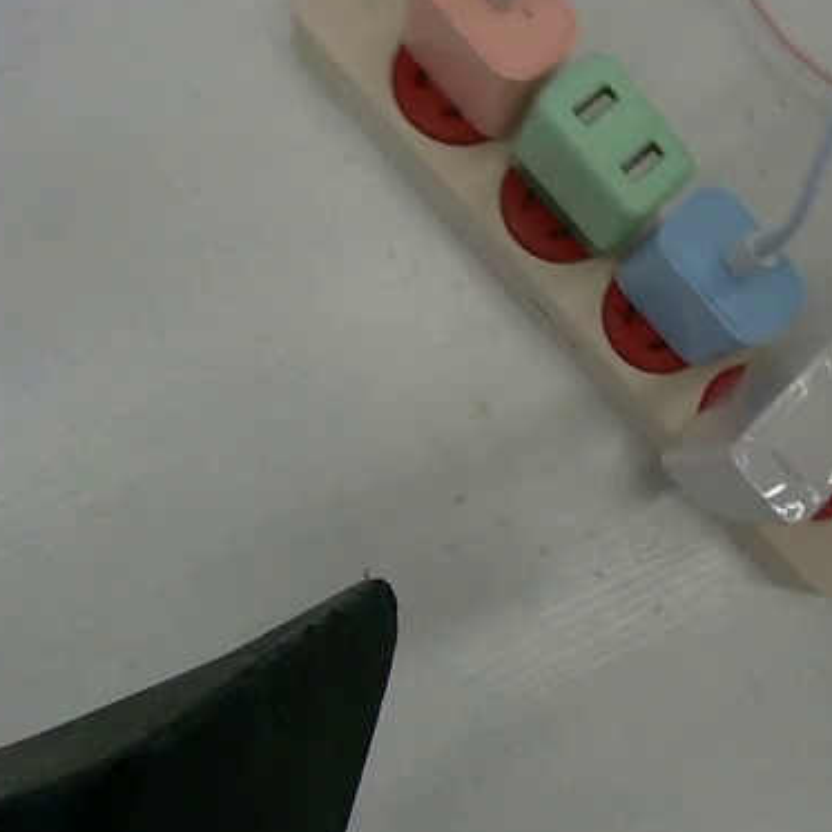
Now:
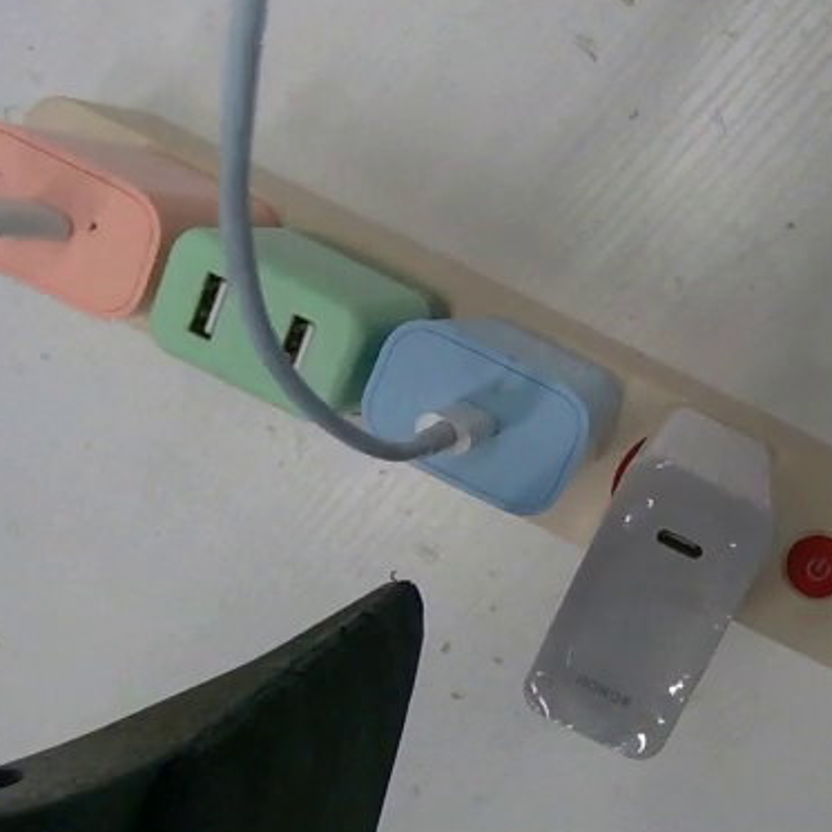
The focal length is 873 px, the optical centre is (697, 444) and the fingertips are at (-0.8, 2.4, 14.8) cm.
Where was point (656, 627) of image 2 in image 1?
out of view
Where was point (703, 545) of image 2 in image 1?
out of view
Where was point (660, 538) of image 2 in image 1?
out of view
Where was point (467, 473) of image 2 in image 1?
[717, 299]
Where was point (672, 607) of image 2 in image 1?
out of view
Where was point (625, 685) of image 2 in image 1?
[801, 466]
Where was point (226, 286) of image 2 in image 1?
[610, 100]
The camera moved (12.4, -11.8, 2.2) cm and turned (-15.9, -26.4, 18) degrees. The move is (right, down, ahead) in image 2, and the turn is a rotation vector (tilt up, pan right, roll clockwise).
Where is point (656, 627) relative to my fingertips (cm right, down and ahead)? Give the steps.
In image 1: out of view, so can't triangulate
Depth ~ 15.5 cm
Right of the camera = (x - centre x) * depth / focal length = (656 - 697) * 15.5 / 873 = -0.7 cm
Down from the camera = (y - centre y) * depth / focal length = (627 - 444) * 15.5 / 873 = 3.2 cm
Offset = (right, down, depth) - fingertips = (-0.7, 3.2, 15.5) - (-0.8, 2.4, 14.8) = (0.1, 0.8, 0.7) cm
If I closed now, would that point be between the fingertips? maybe
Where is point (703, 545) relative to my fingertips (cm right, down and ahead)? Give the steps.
In image 1: out of view, so can't triangulate
Depth ~ 15.3 cm
Right of the camera = (x - centre x) * depth / focal length = (703 - 697) * 15.3 / 873 = 0.1 cm
Down from the camera = (y - centre y) * depth / focal length = (545 - 444) * 15.3 / 873 = 1.8 cm
Offset = (right, down, depth) - fingertips = (0.1, 1.8, 15.3) - (-0.8, 2.4, 14.8) = (0.9, -0.6, 0.5) cm
If I closed now, would that point be between the fingertips? maybe
